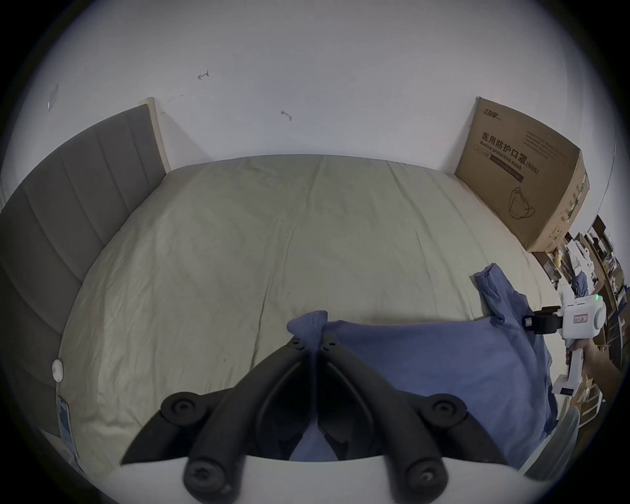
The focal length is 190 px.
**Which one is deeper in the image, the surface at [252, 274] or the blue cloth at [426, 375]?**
Looks like the surface at [252, 274].

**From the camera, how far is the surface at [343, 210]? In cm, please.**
Roughly 43.1cm.

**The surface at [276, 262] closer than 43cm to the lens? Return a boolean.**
true

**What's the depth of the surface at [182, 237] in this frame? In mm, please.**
Around 344mm.

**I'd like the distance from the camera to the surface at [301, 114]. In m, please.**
The surface at [301, 114] sits about 0.612m away.

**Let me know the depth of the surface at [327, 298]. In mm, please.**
It's about 271mm away.

